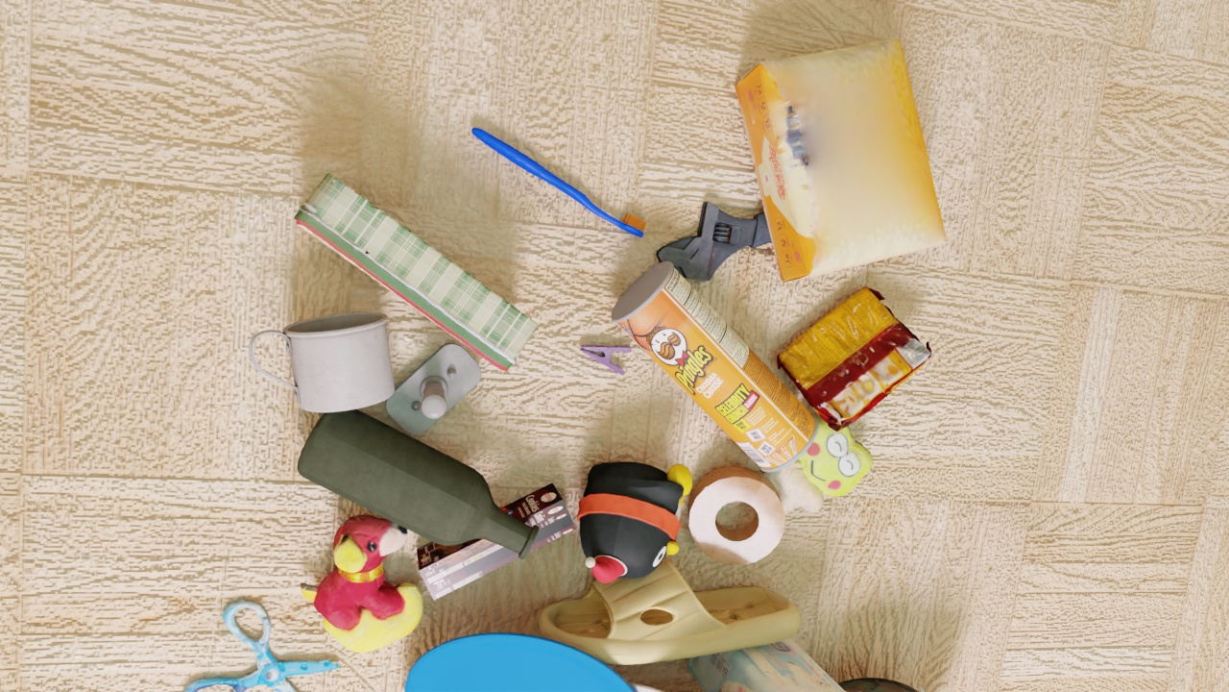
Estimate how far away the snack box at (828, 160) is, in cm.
80.9
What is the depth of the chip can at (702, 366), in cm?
83.0
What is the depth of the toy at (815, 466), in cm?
89.1
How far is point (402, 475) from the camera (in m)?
0.72
